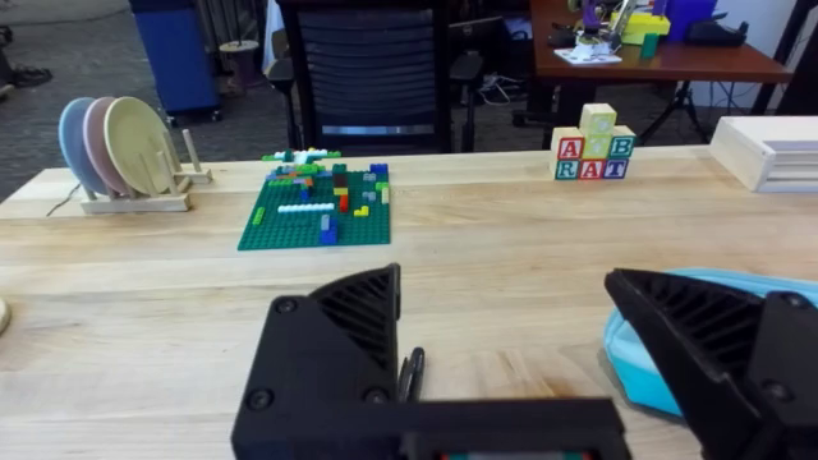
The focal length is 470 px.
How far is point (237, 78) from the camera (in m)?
3.502
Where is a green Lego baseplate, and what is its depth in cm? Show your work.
Pixel: (279, 230)
Endpoints: (250, 213), (388, 206)
Apparent size = √((388 - 250)² + (213 - 206)²) = 138 px
True size ≈ 15.6 cm
Distance = focal length · true size / apparent size = 470 · 15.6 / 138 = 53.1 cm
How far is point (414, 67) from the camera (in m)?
1.307
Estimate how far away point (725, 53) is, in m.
1.438
